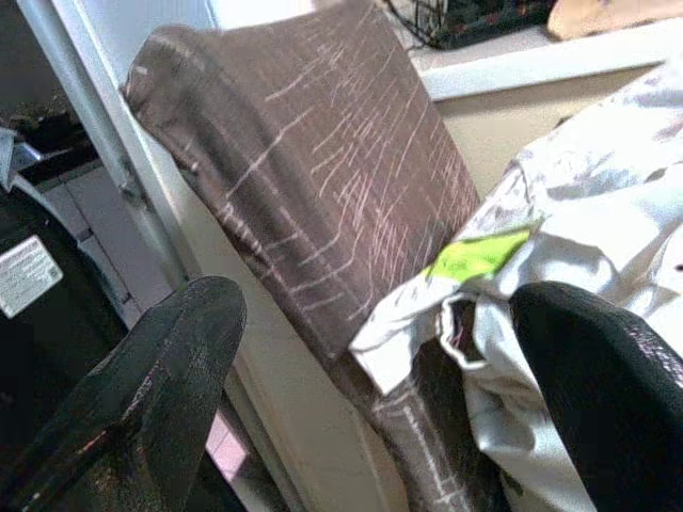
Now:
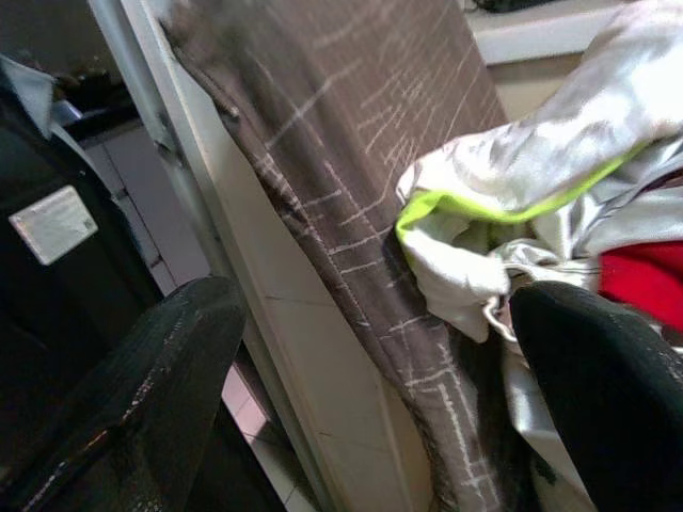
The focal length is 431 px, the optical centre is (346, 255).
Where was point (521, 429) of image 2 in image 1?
[482, 446]
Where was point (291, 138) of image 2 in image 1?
[248, 188]
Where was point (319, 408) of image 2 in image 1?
[297, 437]
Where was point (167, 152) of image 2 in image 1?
[131, 197]
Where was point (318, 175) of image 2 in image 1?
[275, 220]
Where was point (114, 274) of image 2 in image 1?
[82, 321]
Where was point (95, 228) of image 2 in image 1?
[61, 276]
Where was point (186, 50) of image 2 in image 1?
[145, 113]
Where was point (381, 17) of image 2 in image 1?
[330, 66]
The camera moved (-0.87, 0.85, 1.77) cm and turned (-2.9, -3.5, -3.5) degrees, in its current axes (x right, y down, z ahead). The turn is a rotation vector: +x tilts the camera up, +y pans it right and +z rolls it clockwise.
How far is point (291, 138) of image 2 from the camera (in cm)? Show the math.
In image 1: (248, 188)
Lens distortion: small
Corrected for the turn = (248, 188) rotated by (2.9, 3.5, 3.5) degrees = (279, 161)
Shift in y = 161 - 138 = 23 px
Pixels from centre = 161 - 255 = -94 px
Depth = (focal length * move down - pixels from centre * move ahead) / shift = (431 * 0.85 - (-94) * 1.77) / 23 = (366.35 - (-166.38)) / 23 = 532.73 / 23 = 23.2 cm
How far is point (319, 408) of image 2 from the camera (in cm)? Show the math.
In image 1: (297, 437)
Lens distortion: small
Corrected for the turn = (297, 437) rotated by (2.9, 3.5, 3.5) degrees = (314, 408)
Shift in x = 314 - 319 = -5 px, too small to triangulate
Estimated depth ≈ 64.3 cm
